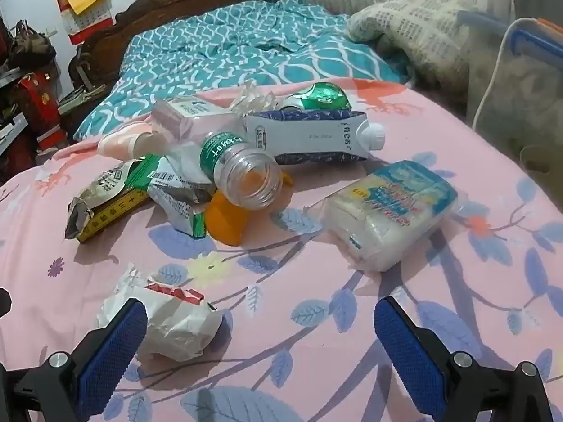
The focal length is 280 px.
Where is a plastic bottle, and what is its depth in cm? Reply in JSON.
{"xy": [243, 172], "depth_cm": 17.3}
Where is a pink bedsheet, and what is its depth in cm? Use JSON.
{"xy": [294, 419], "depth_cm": 12.3}
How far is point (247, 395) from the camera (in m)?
0.137
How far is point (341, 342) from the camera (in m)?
0.151
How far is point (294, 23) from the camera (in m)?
1.278
